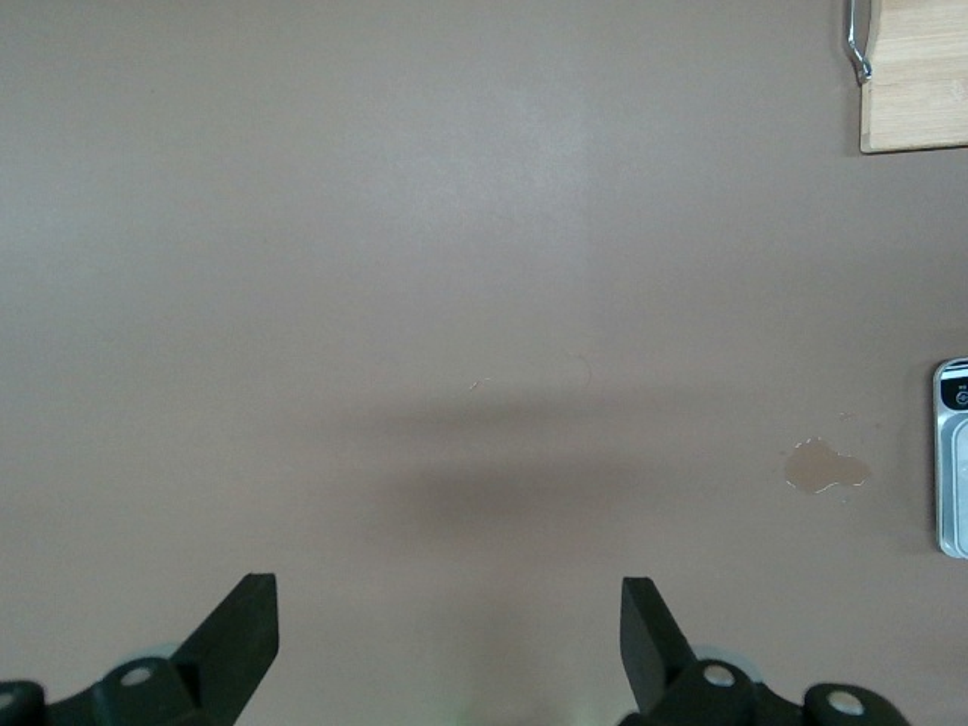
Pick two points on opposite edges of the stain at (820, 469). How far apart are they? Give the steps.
True size ≈ 6.7 cm
Edges: (792, 454), (847, 485)
Size in the image = sqrt((847 - 792)^2 + (485 - 454)^2) = 63 px
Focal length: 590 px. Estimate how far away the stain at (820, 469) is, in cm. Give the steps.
Distance from the camera = focal length * true size / size in the image = 590 * 6.7 / 63 = 62.7 cm
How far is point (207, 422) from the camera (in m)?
0.62
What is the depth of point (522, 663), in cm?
64.7
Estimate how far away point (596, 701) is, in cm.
65.0
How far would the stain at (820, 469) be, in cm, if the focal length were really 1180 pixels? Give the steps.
Distance from the camera = focal length * true size / size in the image = 1180 * 6.7 / 63 = 125.5 cm
